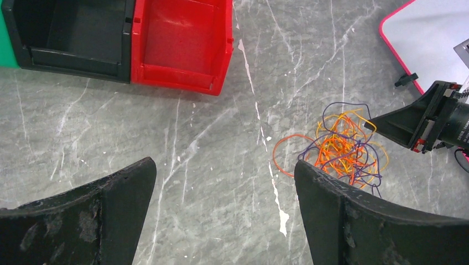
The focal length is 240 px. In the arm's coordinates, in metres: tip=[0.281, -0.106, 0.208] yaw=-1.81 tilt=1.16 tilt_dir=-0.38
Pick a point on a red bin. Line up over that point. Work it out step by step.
Red bin: pixel (180, 83)
Going straight down, the gripper lands at: (186, 179)
Offset right in the image ≈ -0.020 m
Offset up in the image ≈ 0.126 m
Image right, in the arm's axes = (cos(yaw), sin(yaw)) = (cos(-1.81), sin(-1.81)) = (-0.237, -0.972)
Image up, in the arm's axes = (-sin(yaw), cos(yaw)) = (0.972, -0.237)
Move = offset right · image right + offset up · image up = -0.020 · (-0.237, -0.972) + 0.126 · (0.972, -0.237) = (0.127, -0.010) m
Goal = tip + move = (0.281, -0.106) + (0.127, -0.010) = (0.408, -0.116) m
Distance to move = √(0.127² + (-0.010)²) = 0.127 m
Lined up already (within 0.02 m)? 0.127 ≥ 0.02, so no
